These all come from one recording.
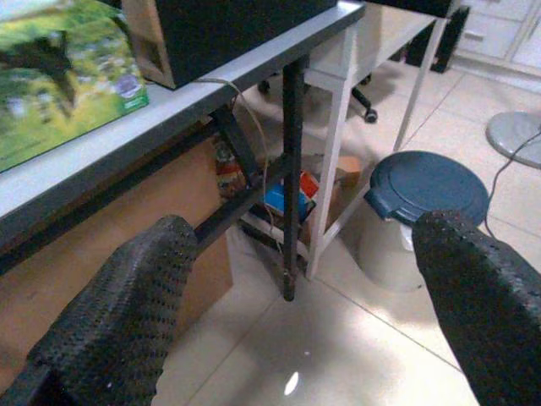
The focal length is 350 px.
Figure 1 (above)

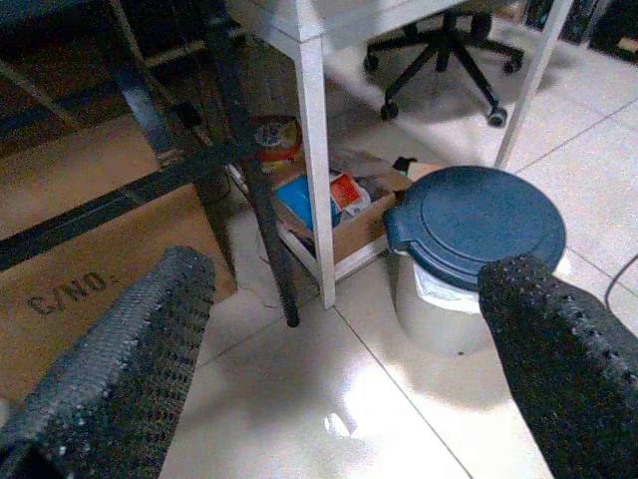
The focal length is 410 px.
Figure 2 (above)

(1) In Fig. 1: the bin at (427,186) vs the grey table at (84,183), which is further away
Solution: The bin.
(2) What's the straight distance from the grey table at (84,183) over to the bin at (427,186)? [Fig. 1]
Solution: Approx. 0.747 m.
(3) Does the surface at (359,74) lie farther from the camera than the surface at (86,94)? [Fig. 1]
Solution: Yes.
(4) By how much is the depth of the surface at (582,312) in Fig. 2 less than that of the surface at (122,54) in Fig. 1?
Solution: 0.162 m.
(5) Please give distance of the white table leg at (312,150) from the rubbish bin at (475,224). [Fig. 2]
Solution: Approx. 0.284 m.
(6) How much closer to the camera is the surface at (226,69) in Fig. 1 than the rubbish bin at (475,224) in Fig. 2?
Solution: 0.329 m.
